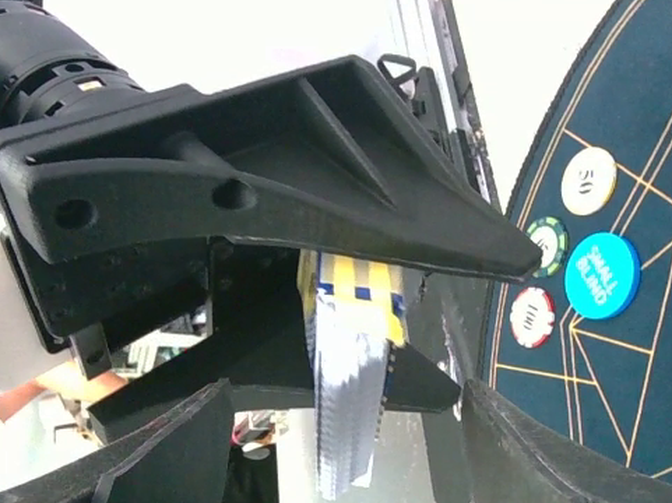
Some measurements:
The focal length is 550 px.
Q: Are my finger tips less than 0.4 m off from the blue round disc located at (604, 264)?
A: yep
